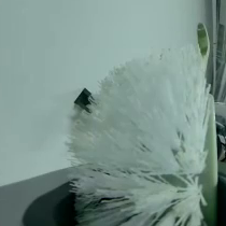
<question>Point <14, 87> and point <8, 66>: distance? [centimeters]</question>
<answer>Around 9.3 centimeters, point to point.</answer>
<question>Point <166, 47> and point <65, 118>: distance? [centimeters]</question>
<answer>Around 88.6 centimeters, point to point.</answer>
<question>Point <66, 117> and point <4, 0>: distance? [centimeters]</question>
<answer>Around 60.0 centimeters, point to point.</answer>
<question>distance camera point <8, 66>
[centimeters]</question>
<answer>Close to 54.7 centimeters.</answer>
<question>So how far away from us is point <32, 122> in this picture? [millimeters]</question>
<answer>Point <32, 122> sits about 754 millimeters away.</answer>
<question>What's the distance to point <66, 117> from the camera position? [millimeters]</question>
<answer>874 millimeters, roughly.</answer>
